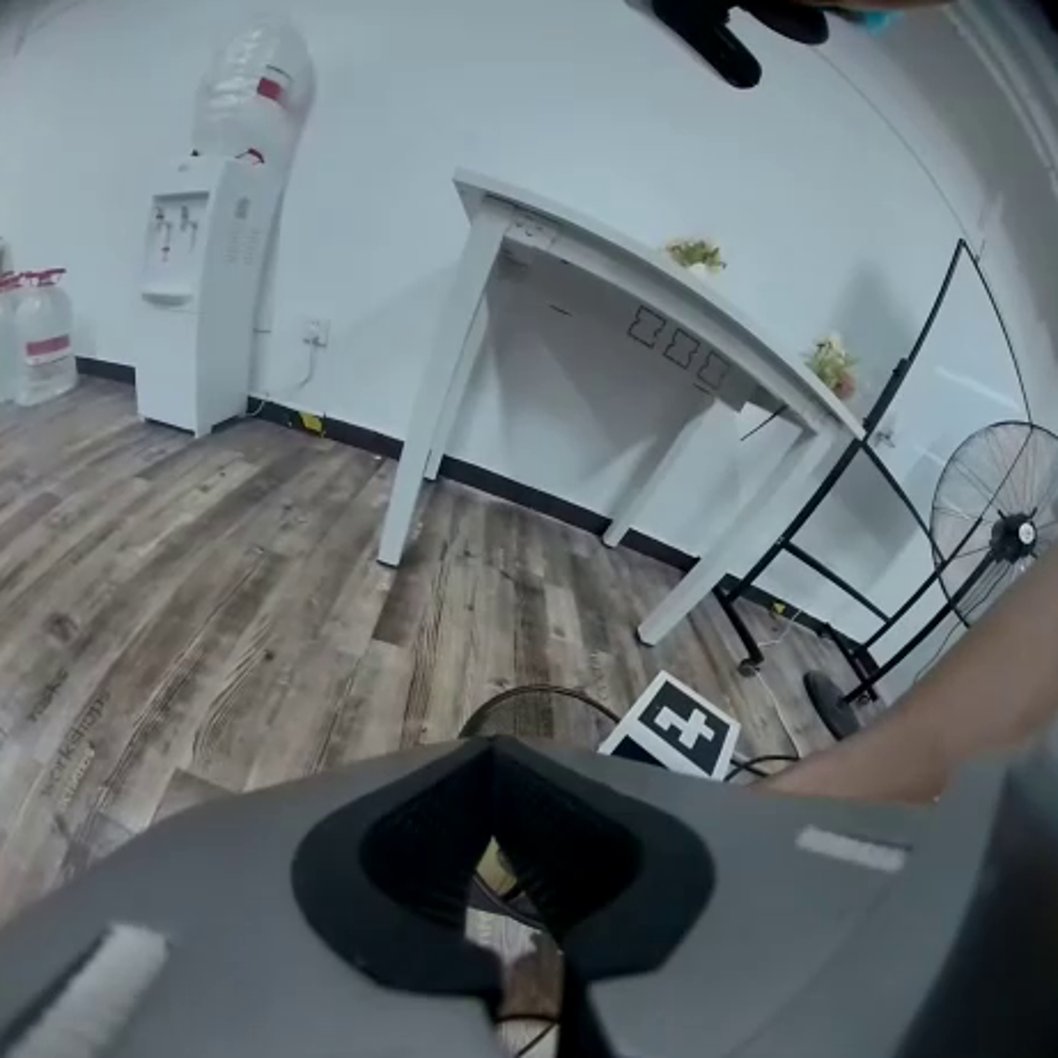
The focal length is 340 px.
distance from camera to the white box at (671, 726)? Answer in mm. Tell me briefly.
From the viewpoint of this photo, the white box at (671, 726) is 174mm away.
